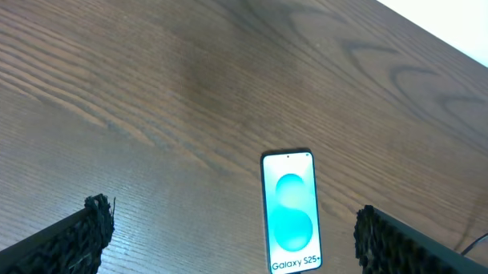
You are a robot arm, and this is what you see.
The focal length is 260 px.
**Question:** Robot self-check: advance 9 centimetres in gripper direction; still short of the phone at (289, 185)?
**Answer:** Yes.

**Question:** How far do I shift left or right to line up with the phone at (289, 185)? I need it in cm.
**Answer:** right: 7.6

